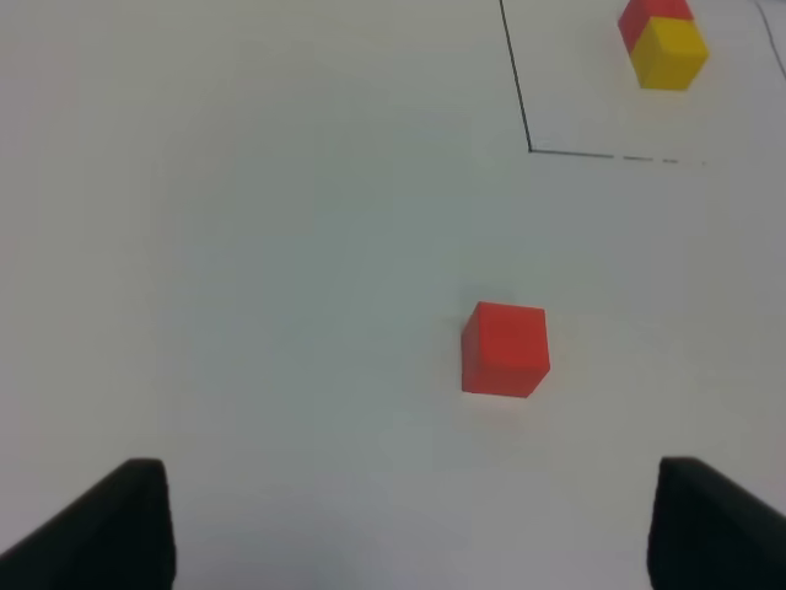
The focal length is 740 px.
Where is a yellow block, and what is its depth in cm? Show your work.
Position in the image: (669, 54)
Edge pixels: (631, 53), (708, 53)
Size in the image = 708 - 631 = 77 px
True size: about 5.4 cm
Depth = focal length * true size / size in the image = 740 * 5.4 / 77 = 51.9 cm
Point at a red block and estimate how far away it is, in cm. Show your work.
Position in the image: (504, 337)
Edge pixels: (505, 305), (505, 395)
Size in the image = 395 - 305 = 90 px
True size: about 4.5 cm
Depth = focal length * true size / size in the image = 740 * 4.5 / 90 = 37.0 cm
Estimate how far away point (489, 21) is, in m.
0.578
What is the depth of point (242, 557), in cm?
31.8
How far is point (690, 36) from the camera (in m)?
0.537
